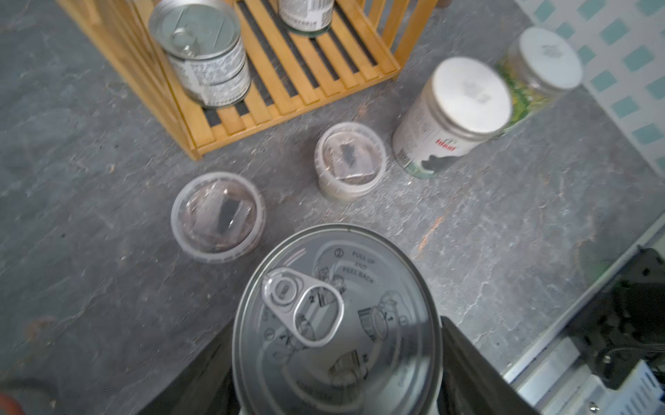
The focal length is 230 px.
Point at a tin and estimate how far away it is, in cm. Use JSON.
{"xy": [338, 348], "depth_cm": 8.4}
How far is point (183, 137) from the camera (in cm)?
22.9
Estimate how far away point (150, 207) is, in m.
0.23
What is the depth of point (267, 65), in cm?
28.8
